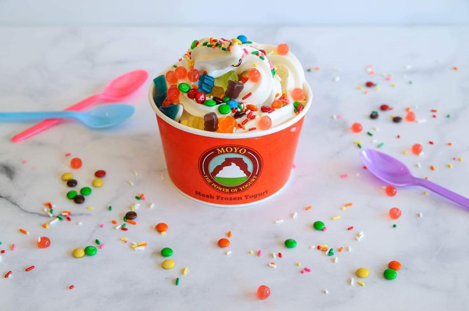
<question>Out of the cup rim and the spoon handle at (54, 121), which one is the farther away?</question>
<answer>spoon handle</answer>
<question>Out of the swirled white frozen yogurt and the plastic spoon at (107, 95), which one is the farther away?</question>
<answer>plastic spoon</answer>
<question>Quick question, how long is the cup rim, in centimetres? No need to be exact. Digits only.</question>
<answer>8</answer>
<question>Please estimate how far the plastic spoon at (107, 95) lies from the swirled white frozen yogurt at (232, 86). (Unit: centimetres) No need to be exact. Digits only.</question>
<answer>16</answer>
